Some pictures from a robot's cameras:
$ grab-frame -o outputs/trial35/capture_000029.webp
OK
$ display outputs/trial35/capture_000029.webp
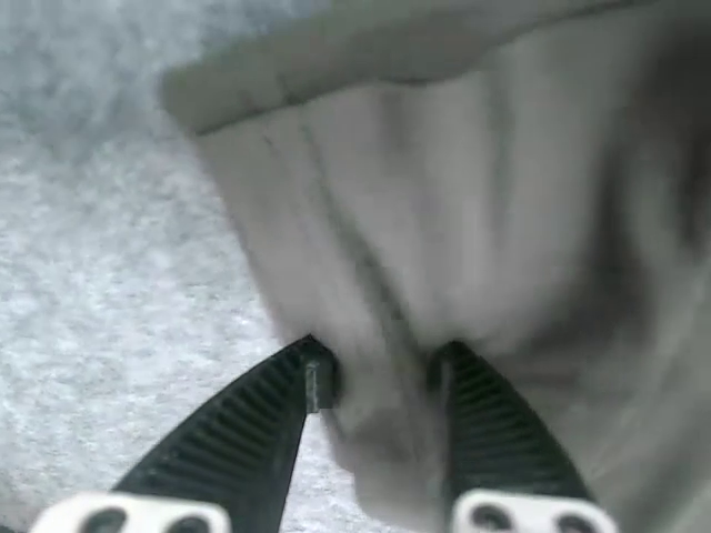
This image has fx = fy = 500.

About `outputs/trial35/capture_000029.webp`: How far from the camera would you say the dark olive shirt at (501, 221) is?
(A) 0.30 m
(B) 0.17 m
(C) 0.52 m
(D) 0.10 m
(D)
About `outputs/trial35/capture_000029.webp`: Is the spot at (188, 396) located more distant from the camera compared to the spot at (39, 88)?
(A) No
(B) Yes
(B)
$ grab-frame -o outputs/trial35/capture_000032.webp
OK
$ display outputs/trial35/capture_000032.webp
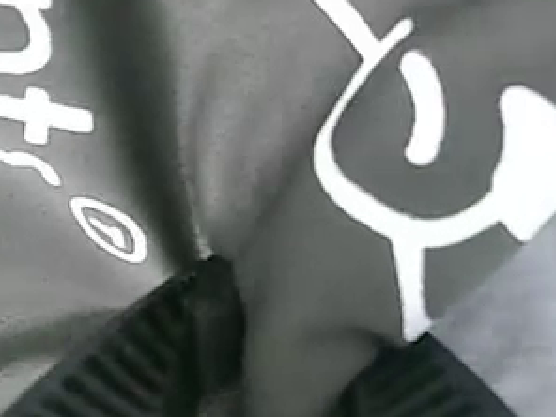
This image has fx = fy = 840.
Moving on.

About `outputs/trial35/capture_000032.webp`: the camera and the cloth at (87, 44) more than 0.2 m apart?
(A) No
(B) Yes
(A)
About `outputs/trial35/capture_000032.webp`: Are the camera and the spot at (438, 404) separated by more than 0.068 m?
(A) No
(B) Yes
(B)
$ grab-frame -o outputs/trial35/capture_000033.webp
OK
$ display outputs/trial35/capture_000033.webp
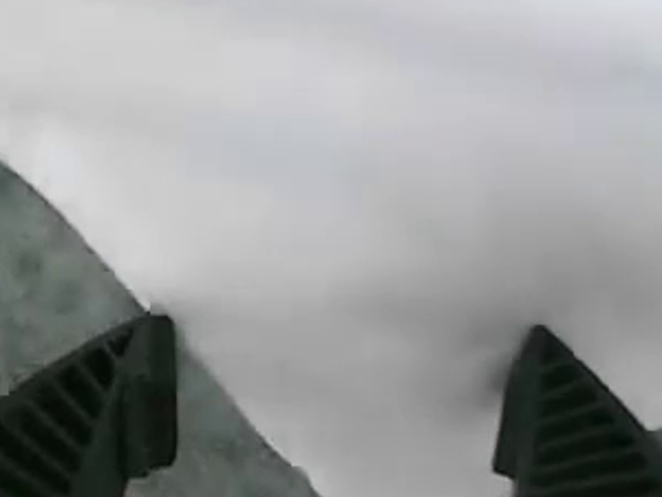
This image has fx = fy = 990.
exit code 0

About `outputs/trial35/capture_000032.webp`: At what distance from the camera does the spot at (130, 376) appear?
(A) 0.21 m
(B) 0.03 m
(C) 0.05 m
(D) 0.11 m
(D)
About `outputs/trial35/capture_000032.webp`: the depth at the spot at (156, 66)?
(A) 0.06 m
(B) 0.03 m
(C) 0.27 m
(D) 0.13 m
(D)
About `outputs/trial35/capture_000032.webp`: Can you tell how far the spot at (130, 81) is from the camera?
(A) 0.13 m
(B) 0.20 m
(A)
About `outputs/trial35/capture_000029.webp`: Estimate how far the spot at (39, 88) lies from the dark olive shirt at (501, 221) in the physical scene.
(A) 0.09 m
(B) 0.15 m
(A)
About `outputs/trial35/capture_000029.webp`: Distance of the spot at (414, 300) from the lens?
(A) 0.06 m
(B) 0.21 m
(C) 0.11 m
(C)
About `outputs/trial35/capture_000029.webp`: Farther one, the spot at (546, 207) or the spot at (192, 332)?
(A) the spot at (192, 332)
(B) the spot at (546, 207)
(A)
